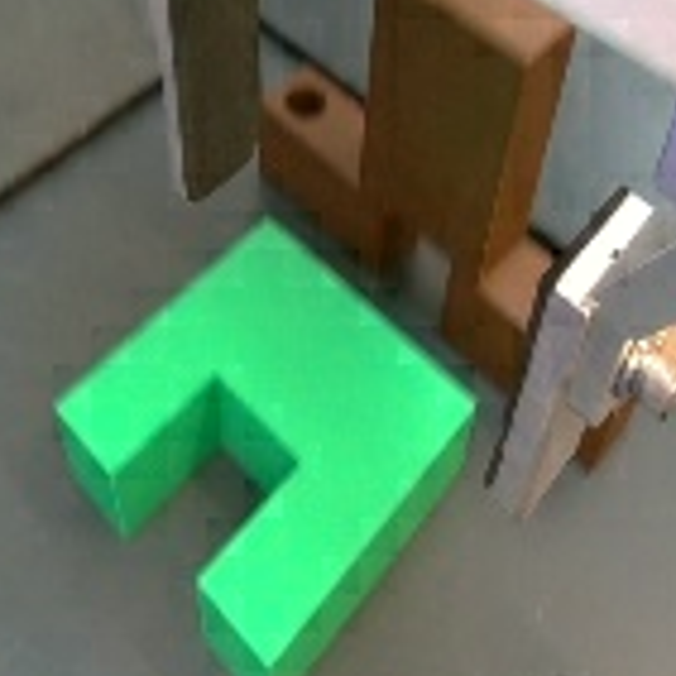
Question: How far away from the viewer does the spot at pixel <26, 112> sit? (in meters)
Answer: 0.338

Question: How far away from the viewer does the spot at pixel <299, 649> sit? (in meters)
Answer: 0.215

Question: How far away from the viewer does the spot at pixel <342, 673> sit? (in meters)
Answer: 0.233

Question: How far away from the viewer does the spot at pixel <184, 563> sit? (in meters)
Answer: 0.249

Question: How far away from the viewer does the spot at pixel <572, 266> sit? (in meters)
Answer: 0.114

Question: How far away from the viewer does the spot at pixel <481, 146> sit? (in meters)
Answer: 0.258

